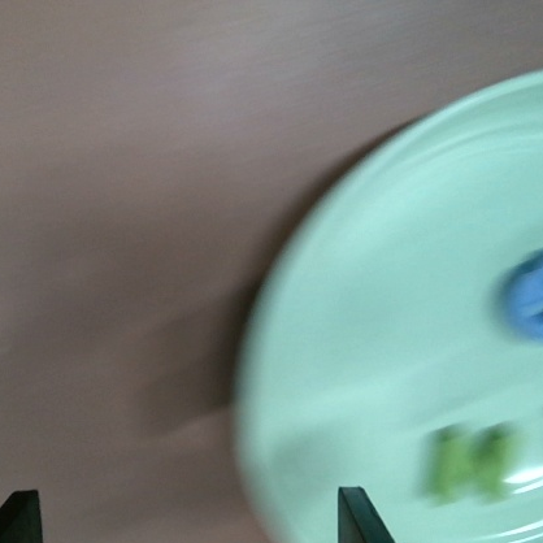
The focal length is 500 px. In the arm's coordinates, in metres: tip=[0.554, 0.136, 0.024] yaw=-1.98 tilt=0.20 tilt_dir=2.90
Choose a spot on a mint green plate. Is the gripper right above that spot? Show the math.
Mint green plate: at (379, 344)
Where the gripper would land: (190, 445)
Offset right in the picture ≈ 0.069 m
Offset up in the picture ≈ 0.041 m
Picture right, in the arm's axes = (cos(yaw), sin(yaw)) = (cos(-1.98), sin(-1.98)) = (-0.398, -0.917)
Picture up, in the arm's axes = (-sin(yaw), cos(yaw)) = (0.917, -0.398)
Move = offset right * picture right + offset up * picture up = 0.069 * (-0.398, -0.917) + 0.041 * (0.917, -0.398) = (0.010, -0.080) m
Target = tip + move = (0.554, 0.136) + (0.010, -0.080) = (0.564, 0.056) m
Length of the move = sqrt(0.010^2 + (-0.080)^2) = 0.081 m
Lined up (within 0.02 m)? 0.081 >= 0.02, so no
